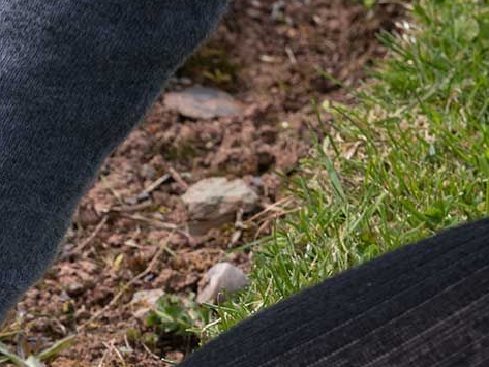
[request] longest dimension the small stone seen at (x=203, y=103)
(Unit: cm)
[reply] 5
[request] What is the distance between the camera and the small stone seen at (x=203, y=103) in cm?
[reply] 128
